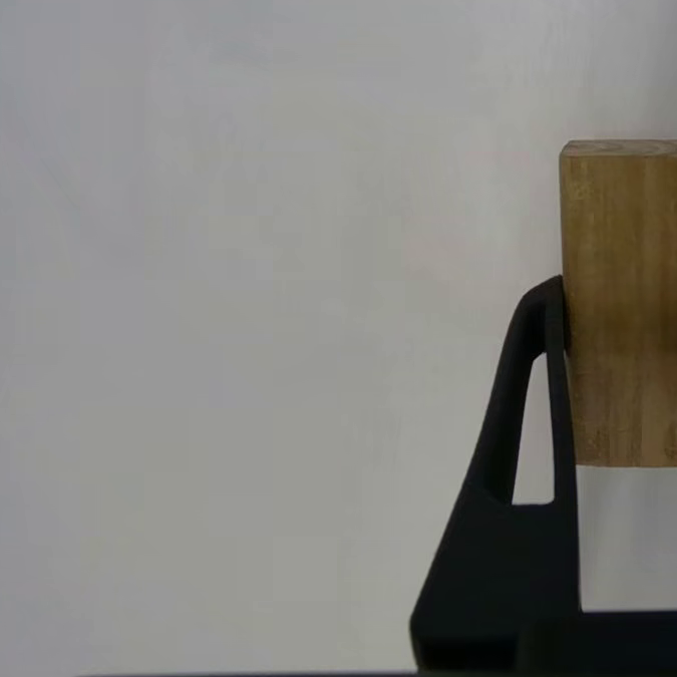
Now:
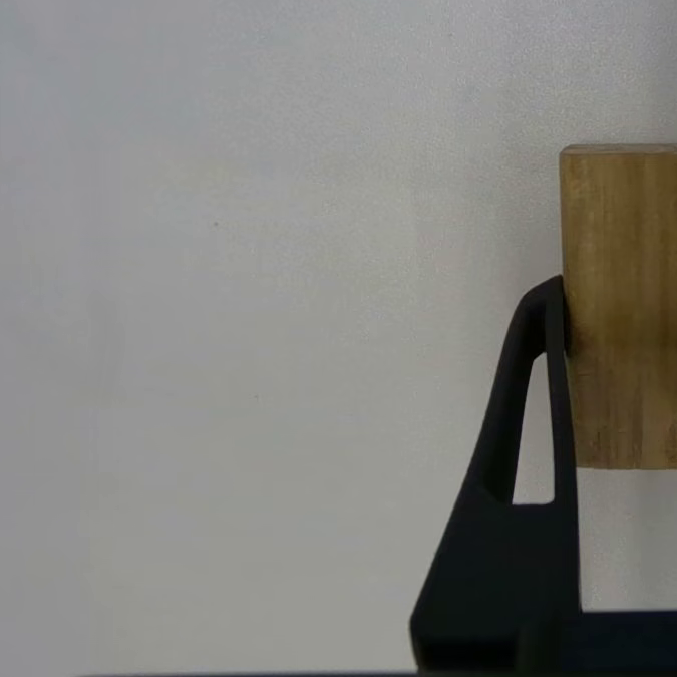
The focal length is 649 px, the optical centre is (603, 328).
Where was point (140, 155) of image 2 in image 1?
[233, 55]
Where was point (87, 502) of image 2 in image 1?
[110, 385]
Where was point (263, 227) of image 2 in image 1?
[341, 141]
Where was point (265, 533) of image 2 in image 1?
[284, 436]
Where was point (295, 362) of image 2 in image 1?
[346, 275]
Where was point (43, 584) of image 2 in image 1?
[49, 460]
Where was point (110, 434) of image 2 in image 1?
[148, 320]
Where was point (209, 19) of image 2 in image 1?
out of view
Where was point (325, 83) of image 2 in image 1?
[427, 15]
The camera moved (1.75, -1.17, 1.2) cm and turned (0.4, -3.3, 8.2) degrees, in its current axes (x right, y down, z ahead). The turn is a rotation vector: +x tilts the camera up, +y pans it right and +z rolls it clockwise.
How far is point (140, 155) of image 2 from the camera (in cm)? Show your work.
In image 1: (233, 55)
Lens distortion: small
Corrected for the turn = (233, 55) rotated by (-0.4, 3.3, -8.2) degrees = (249, 120)
Disparity in x = 249 - 140 = 109 px
Pixels from centre = 249 - 603 = -354 px
Depth = (focal length * move right - pixels from centre * move ahead) / disparity = (649 * 1.75 - (-354) * 1.2) / 109 = (1135.75 - (-424.8)) / 109 = 1560.55 / 109 = 14.3 cm
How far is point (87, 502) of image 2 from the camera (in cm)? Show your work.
In image 1: (110, 385)
Lens distortion: too large to triangulate
Depth by eye: about 17.7 cm
